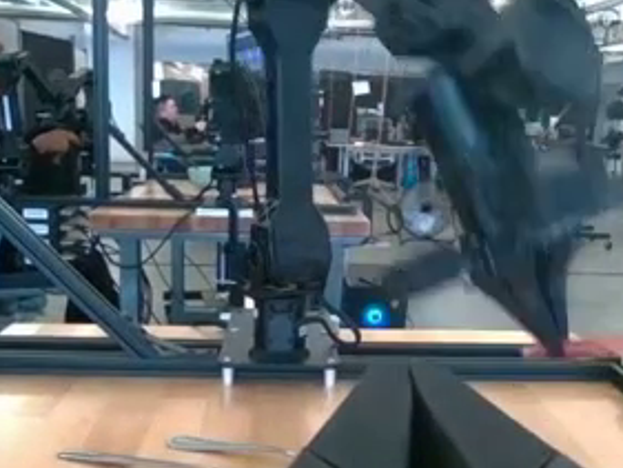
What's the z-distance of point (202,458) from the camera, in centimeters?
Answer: Approximately 57.6cm.
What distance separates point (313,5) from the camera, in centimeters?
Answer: Around 69.6cm.
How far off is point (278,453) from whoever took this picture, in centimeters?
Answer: Its depth is about 58.4cm.
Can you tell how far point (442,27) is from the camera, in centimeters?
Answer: Maybe 47.9cm.
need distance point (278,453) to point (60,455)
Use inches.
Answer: It comes to 6.9in.
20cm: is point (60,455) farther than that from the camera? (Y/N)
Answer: Y
